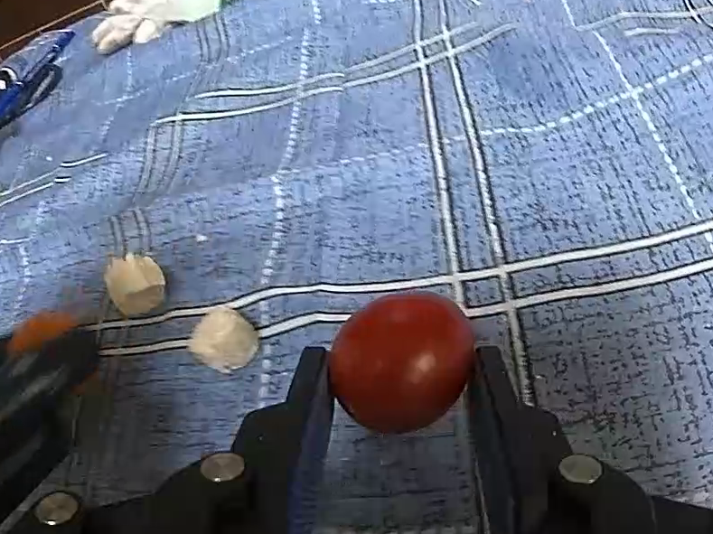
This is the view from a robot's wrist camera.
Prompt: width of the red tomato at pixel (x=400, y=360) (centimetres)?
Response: 3 cm

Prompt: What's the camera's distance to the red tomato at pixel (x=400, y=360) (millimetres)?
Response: 106 mm

